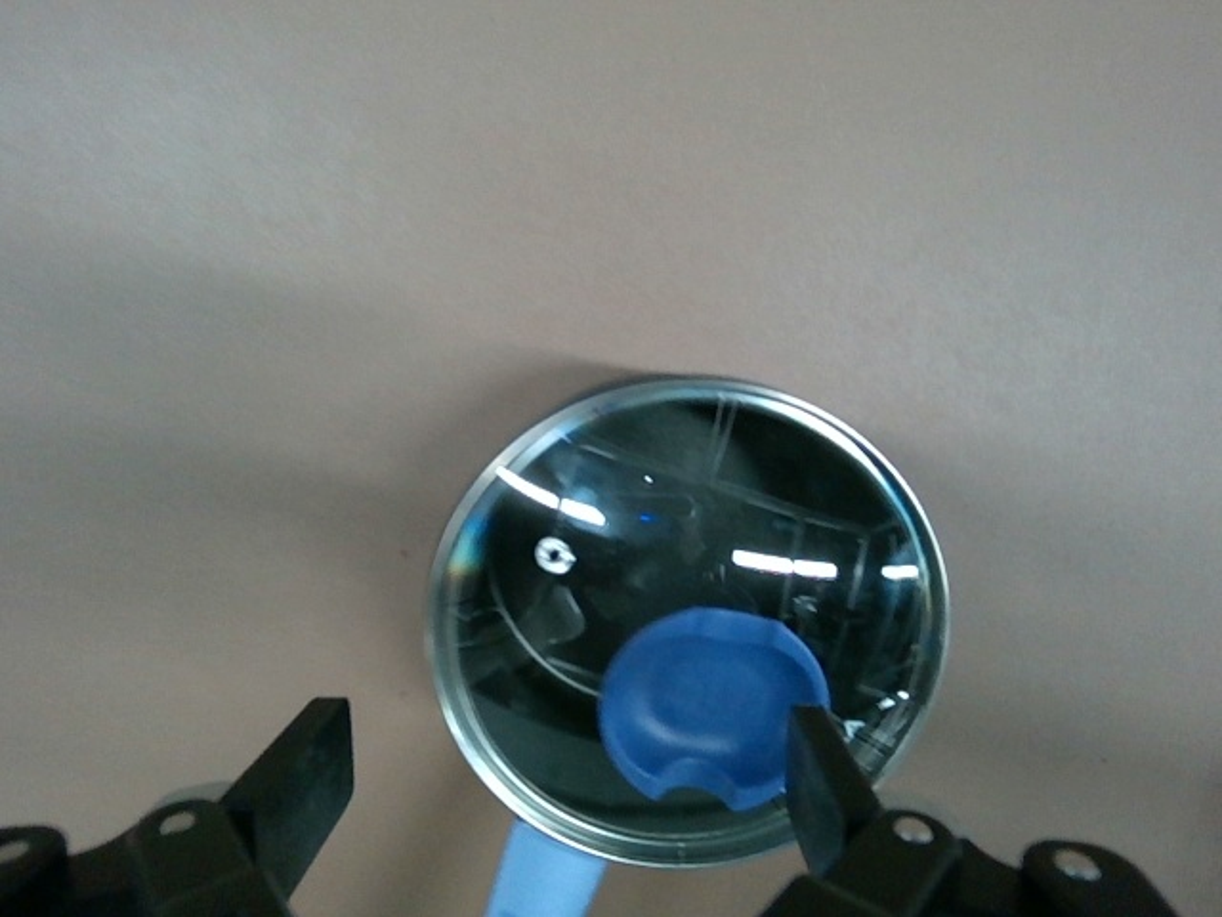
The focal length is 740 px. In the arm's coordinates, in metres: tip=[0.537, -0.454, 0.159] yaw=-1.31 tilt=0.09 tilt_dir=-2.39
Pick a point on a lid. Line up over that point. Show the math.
Lid: at (573, 574)
Spot straight below the gripper: (576, 597)
Error right in the picture: about -0.001 m
Error up in the picture: about 0.009 m
Picture right, in the arm's axes = (cos(yaw), sin(yaw)) = (cos(-1.31), sin(-1.31)) = (0.258, -0.966)
Picture up, in the arm's axes = (-sin(yaw), cos(yaw)) = (0.966, 0.258)
Move = error right * picture right + error up * picture up = -0.001 * (0.258, -0.966) + 0.009 * (0.966, 0.258) = (0.008, 0.003) m
New position = tip + move = (0.537, -0.454) + (0.008, 0.003) = (0.545, -0.451) m
Length of the move = sqrt(0.008^2 + 0.003^2) = 0.009 m
Lined up already (within 0.02 m)? 0.009 < 0.02, so yes
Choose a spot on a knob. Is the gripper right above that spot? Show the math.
Knob: at (707, 698)
Spot straight below the gripper: (576, 597)
Error right in the picture: about 0.034 m
Error up in the picture: about -0.004 m
Picture right, in the arm's axes = (cos(yaw), sin(yaw)) = (cos(-1.31), sin(-1.31)) = (0.258, -0.966)
Picture up, in the arm's axes = (-sin(yaw), cos(yaw)) = (0.966, 0.258)
Move = error right * picture right + error up * picture up = 0.034 * (0.258, -0.966) + (-0.004) * (0.966, 0.258) = (0.005, -0.034) m
New position = tip + move = (0.537, -0.454) + (0.005, -0.034) = (0.542, -0.488) m
Length of the move = sqrt(0.005^2 + (-0.034)^2) = 0.034 m
Lined up (within 0.02 m)? 0.034 >= 0.02, so no
